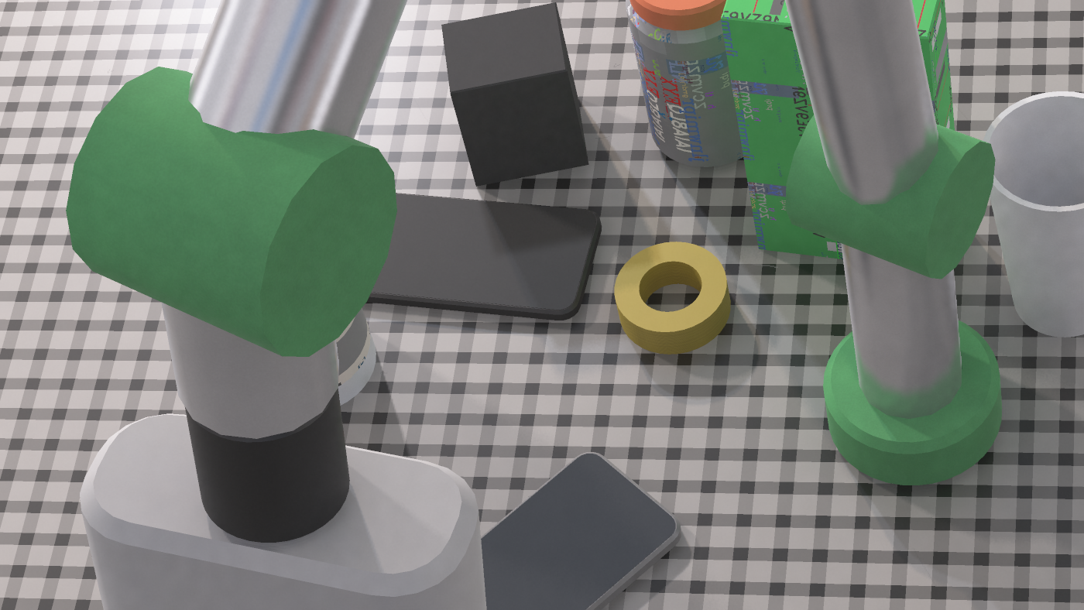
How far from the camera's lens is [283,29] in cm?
83.7

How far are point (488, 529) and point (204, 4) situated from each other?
0.41 meters

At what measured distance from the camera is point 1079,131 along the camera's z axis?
1.44m

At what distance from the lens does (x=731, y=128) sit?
155.3cm

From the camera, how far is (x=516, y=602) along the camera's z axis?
1428 millimetres

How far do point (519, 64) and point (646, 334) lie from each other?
6.18 inches

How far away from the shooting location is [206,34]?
169.8cm

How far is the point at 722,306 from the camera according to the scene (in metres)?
1.50

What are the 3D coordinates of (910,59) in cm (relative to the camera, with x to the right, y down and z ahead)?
(15.0, -10.0, 122.2)

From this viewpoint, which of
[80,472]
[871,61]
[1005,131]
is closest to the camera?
[871,61]

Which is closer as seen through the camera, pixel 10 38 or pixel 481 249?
pixel 481 249

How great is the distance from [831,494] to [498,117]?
27.2 cm

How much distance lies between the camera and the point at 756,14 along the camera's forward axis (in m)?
1.40

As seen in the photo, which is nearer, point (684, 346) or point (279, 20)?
point (279, 20)

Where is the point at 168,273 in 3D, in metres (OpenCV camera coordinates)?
(-0.105, -0.009, 0.842)

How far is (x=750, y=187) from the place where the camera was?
1502 mm

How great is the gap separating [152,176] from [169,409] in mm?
715
